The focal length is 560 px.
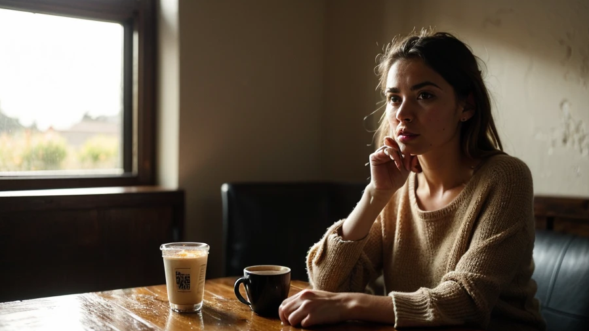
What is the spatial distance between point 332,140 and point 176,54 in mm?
890

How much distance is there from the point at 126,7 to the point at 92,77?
0.34m

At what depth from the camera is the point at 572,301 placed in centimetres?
152

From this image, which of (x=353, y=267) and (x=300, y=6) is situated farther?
(x=300, y=6)

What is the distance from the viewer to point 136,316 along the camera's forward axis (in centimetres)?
111

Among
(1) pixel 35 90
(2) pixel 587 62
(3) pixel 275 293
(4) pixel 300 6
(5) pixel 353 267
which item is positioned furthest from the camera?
(4) pixel 300 6

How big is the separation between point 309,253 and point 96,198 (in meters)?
1.01

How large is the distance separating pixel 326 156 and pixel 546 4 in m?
1.30

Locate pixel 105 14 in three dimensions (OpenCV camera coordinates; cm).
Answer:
(-81, -65, 244)

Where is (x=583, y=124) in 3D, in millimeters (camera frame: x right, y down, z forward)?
(935, -132, 1811)

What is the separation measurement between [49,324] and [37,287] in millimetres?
1064

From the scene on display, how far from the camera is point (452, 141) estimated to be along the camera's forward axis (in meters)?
1.44

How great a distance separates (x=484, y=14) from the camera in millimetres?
2114

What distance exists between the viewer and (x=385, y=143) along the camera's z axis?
1.41m

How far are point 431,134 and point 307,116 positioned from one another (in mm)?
1525

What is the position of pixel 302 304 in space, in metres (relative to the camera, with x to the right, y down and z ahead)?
(0.02, 0.27, 1.08)

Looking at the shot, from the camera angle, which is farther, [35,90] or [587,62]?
[35,90]

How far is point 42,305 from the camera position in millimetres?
1191

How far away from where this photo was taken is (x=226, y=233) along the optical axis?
225cm

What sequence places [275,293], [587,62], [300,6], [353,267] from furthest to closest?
1. [300,6]
2. [587,62]
3. [353,267]
4. [275,293]

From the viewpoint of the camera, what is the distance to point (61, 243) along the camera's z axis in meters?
2.05

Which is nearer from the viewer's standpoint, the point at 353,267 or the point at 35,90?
the point at 353,267

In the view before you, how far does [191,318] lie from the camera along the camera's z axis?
111 centimetres
